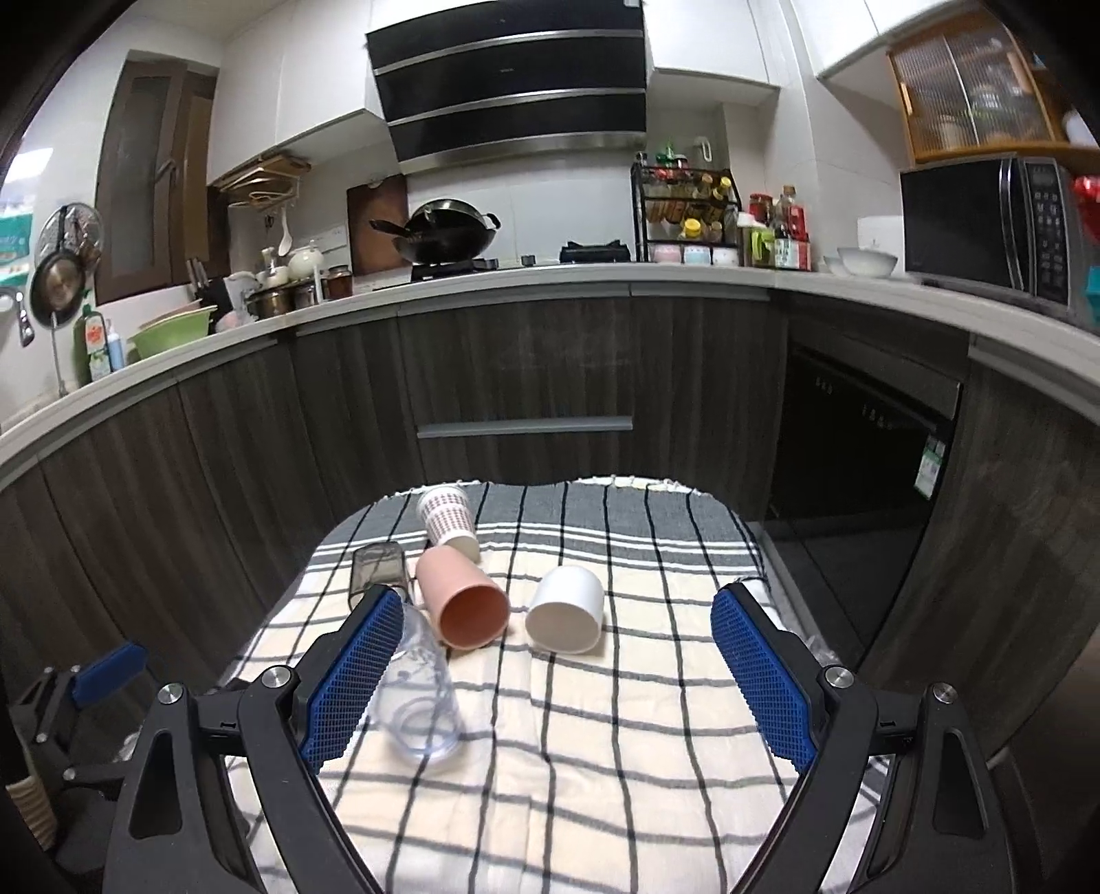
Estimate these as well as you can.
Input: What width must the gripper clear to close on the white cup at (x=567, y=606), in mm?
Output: I'd put it at 63 mm.
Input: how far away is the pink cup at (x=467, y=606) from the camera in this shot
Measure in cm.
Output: The depth is 40.9 cm.
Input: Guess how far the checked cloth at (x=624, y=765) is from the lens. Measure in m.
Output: I'd estimate 0.260 m.
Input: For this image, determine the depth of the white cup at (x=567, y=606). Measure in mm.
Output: Roughly 348 mm from the viewpoint.
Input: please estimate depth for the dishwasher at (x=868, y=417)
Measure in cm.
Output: The dishwasher at (x=868, y=417) sits about 60.9 cm away.
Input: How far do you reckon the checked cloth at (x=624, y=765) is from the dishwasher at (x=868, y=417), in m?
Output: Best guess: 0.698 m.
